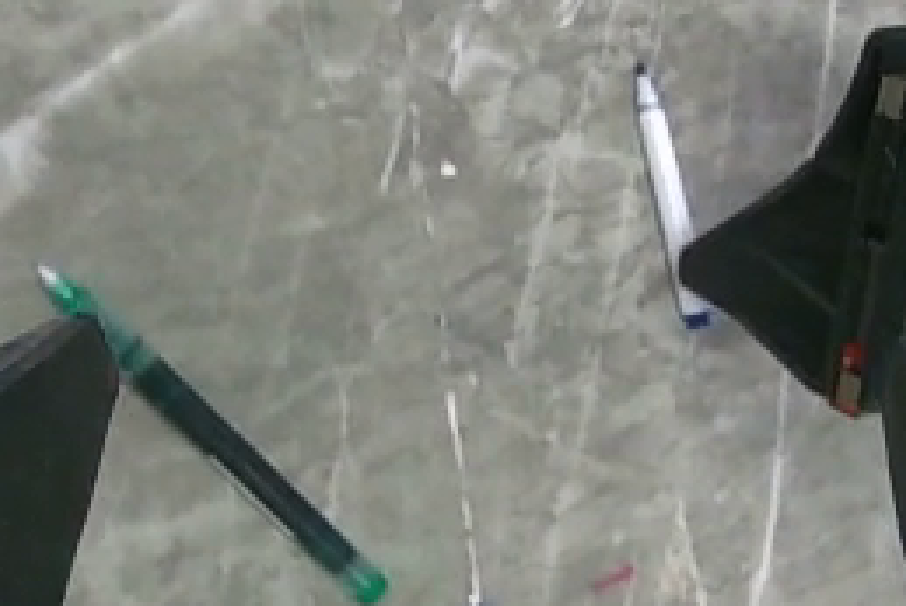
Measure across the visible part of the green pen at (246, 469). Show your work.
Actual size ≈ 11.9 cm
Edges: (39, 268), (378, 597)
Size in the image = √((378 - 39)² + (597 - 268)²) = 472 px
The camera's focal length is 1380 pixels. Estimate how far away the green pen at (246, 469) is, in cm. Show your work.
Distance from the camera = focal length × actual size / size in the image = 1380 × 11.9 / 472 = 34.8 cm
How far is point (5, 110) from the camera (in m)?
0.333
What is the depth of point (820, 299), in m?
0.381
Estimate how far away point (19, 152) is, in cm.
33.3
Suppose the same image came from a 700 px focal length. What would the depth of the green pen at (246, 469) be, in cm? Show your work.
Distance from the camera = focal length × actual size / size in the image = 700 × 11.9 / 472 = 17.6 cm
